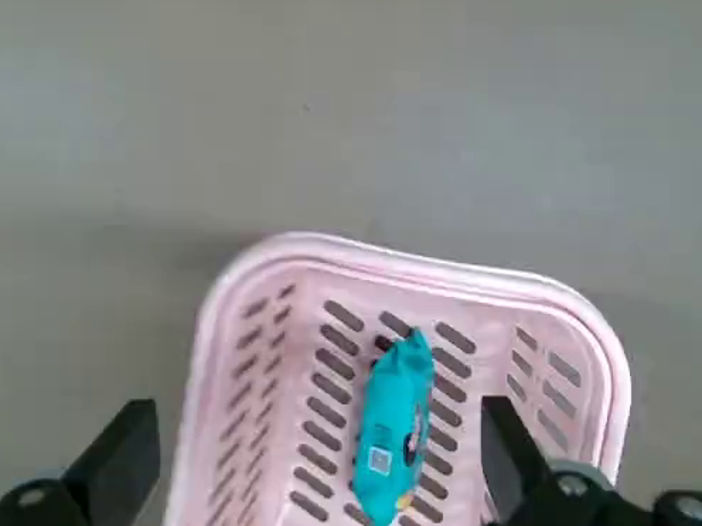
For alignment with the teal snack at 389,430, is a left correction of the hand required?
No.

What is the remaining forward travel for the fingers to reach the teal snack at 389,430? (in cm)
Estimated 18.4 centimetres.

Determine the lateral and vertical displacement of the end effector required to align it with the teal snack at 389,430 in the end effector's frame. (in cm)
The gripper should go 3.1 centimetres right and 11.0 centimetres down.

